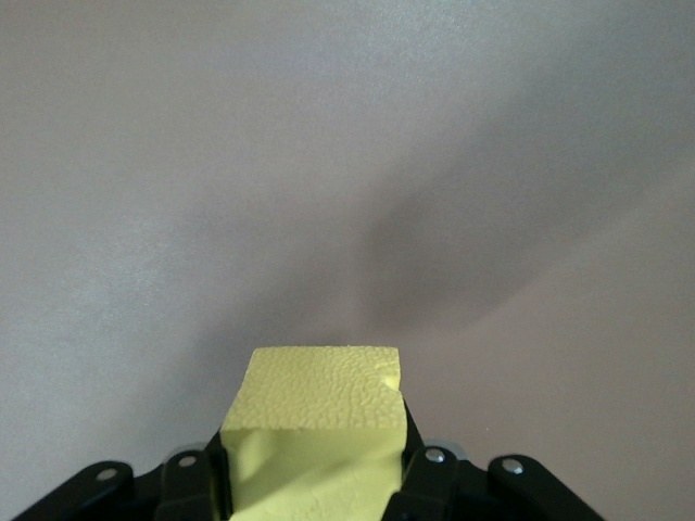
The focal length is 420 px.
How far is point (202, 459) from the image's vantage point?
114 mm

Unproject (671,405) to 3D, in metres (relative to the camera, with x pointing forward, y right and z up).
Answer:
(0.286, 0.221, -0.099)

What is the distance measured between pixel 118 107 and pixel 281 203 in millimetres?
101

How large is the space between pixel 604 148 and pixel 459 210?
3.44 inches

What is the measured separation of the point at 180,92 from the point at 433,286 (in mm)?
181

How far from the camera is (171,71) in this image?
0.222m

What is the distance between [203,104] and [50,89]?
0.082 meters

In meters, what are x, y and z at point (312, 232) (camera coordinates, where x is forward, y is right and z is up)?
(0.248, -0.022, 0.017)

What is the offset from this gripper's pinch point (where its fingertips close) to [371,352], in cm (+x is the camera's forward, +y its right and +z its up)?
(0.2, 1.9, 2.4)

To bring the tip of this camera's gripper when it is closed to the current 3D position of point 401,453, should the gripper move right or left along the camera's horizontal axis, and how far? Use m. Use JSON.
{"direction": "right", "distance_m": 0.026}

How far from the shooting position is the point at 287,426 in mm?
121

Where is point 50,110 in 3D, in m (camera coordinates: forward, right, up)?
(0.226, -0.163, 0.083)

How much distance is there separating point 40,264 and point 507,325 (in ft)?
0.951

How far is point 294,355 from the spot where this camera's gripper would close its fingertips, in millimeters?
26

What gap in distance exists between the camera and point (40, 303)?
0.258 metres

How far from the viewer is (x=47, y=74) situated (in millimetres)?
221

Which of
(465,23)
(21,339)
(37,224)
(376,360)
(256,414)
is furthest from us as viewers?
(21,339)

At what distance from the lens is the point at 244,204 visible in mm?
243

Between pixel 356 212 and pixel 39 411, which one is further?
pixel 39 411

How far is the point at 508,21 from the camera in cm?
21.7

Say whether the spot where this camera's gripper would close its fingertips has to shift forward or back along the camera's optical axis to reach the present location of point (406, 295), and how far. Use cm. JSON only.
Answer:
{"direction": "forward", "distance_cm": 9.7}

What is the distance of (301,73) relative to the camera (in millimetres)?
223

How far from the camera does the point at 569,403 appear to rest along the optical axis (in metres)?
0.285

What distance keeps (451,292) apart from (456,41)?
0.462ft

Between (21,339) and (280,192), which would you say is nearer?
(280,192)

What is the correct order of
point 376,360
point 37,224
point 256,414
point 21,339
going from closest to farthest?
point 256,414, point 376,360, point 37,224, point 21,339

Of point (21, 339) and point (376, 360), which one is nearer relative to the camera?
point (376, 360)
